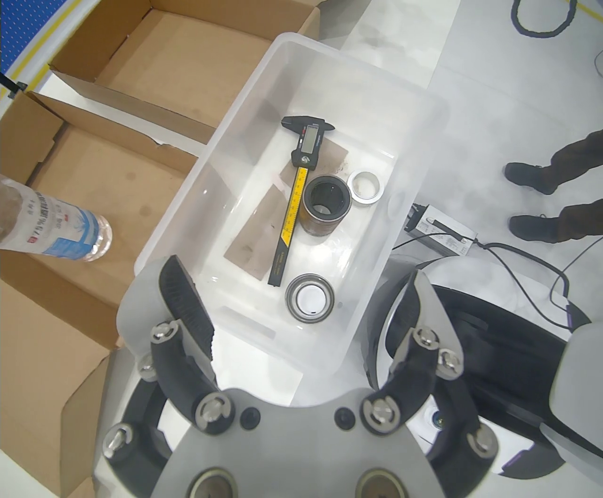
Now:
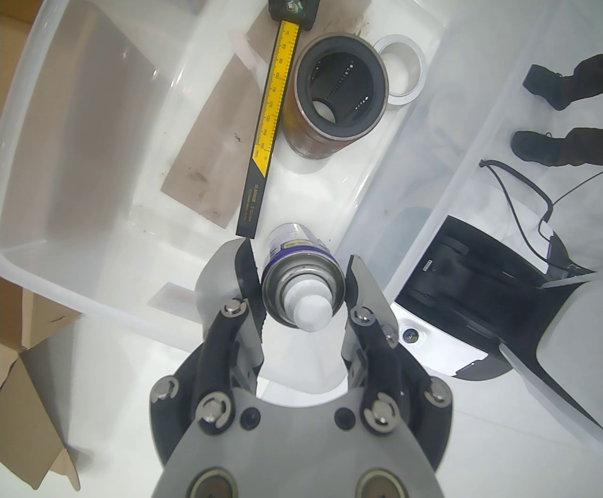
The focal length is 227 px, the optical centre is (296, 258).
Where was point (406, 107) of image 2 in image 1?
[375, 205]
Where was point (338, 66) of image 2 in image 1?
[326, 188]
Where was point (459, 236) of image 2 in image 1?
[472, 310]
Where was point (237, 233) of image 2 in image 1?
[268, 283]
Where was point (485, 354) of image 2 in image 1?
[531, 443]
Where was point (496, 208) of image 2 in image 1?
[501, 281]
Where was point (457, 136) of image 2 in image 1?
[393, 216]
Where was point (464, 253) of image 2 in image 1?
[484, 328]
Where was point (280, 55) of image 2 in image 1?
[297, 183]
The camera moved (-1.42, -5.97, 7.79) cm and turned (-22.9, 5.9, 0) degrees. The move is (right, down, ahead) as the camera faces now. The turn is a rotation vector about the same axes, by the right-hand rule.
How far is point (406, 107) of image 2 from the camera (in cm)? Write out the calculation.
Same point in image 1: (375, 205)
Lens distortion: too large to triangulate
Depth: about 18.1 cm
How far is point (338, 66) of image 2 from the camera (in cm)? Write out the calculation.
Same point in image 1: (326, 188)
Lens distortion: too large to triangulate
Depth: about 12.1 cm
